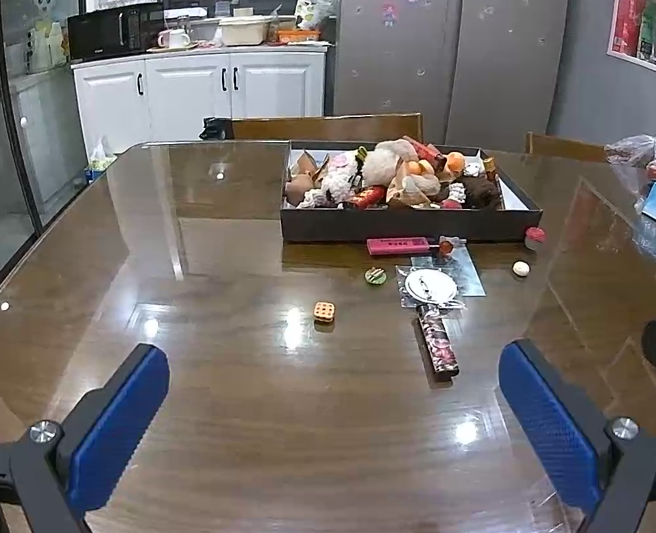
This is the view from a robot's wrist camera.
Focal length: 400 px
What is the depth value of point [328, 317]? That's 347 mm.
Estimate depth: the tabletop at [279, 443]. 256 mm.
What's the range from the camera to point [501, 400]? Point [501, 400] sits about 282 mm away.
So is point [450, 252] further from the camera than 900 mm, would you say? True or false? False
